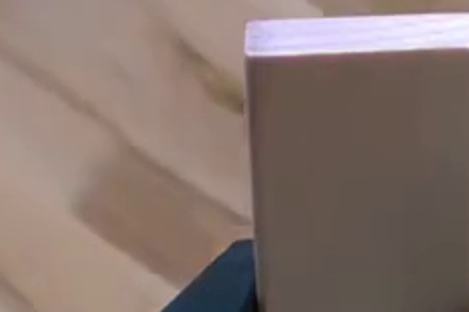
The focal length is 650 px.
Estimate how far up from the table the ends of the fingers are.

To bring its tips level with the table, the hand must descend 0.174 m.

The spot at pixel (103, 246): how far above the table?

The spot at pixel (103, 246) is 0.000 m above the table.

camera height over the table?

The lens's height over the table is 0.280 m.

